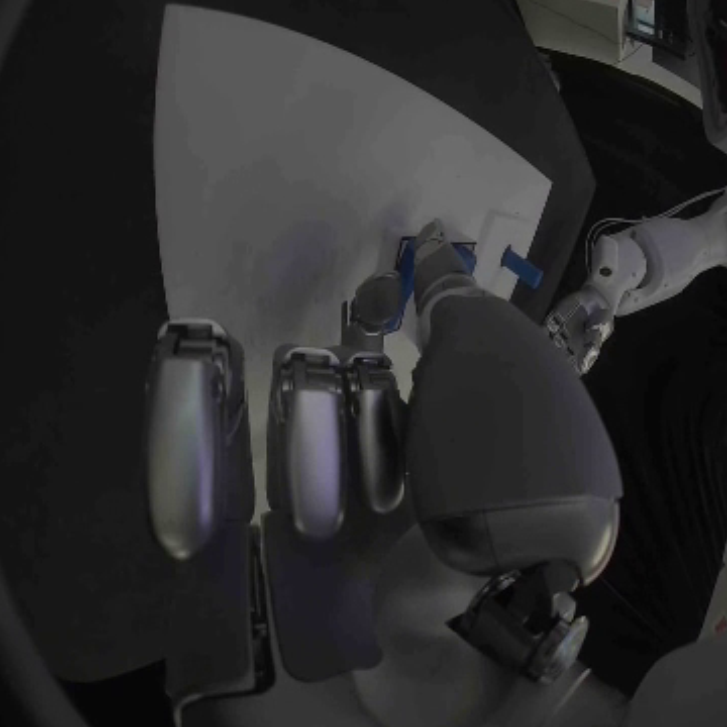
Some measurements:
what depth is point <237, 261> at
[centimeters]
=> 11.5 centimeters
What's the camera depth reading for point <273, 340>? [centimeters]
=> 15.1 centimeters
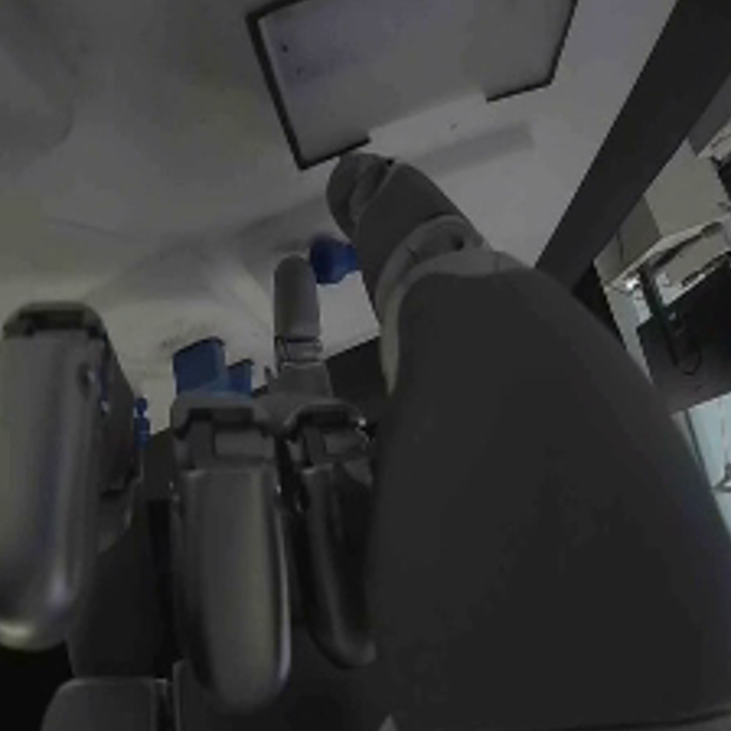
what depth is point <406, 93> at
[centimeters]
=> 9.0 centimeters
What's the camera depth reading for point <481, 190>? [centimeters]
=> 16.4 centimeters
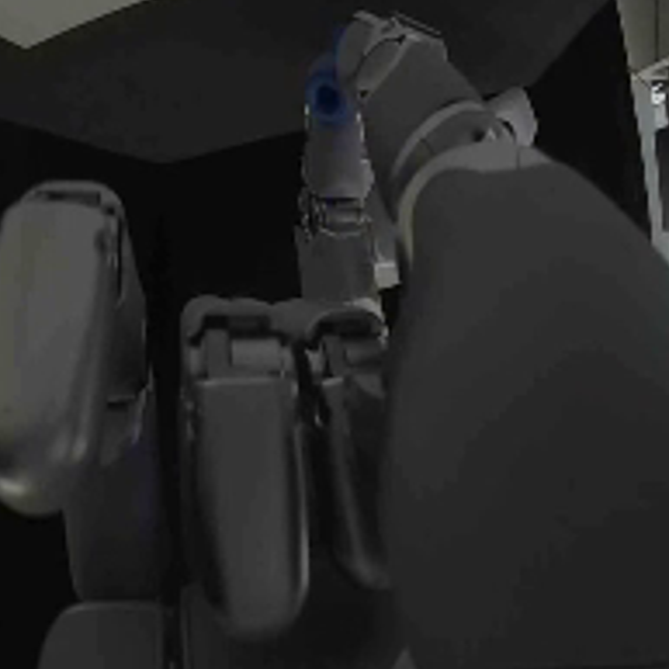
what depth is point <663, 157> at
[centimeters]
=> 138.8 centimeters
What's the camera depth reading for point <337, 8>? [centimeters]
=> 31.6 centimeters
